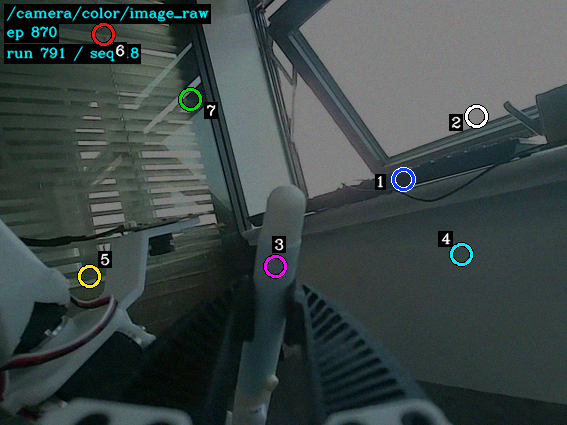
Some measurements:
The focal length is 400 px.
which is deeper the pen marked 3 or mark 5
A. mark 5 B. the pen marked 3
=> A
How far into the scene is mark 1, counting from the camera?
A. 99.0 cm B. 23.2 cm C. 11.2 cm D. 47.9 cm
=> D
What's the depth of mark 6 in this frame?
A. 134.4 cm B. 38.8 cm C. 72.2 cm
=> C
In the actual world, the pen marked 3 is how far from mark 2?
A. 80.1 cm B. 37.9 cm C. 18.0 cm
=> A
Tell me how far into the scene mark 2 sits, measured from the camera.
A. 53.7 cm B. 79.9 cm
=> B
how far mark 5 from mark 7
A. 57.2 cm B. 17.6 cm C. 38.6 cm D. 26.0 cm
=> C
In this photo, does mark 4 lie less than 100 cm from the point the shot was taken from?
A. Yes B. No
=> A
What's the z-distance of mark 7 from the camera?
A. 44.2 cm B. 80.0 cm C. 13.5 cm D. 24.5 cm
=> B
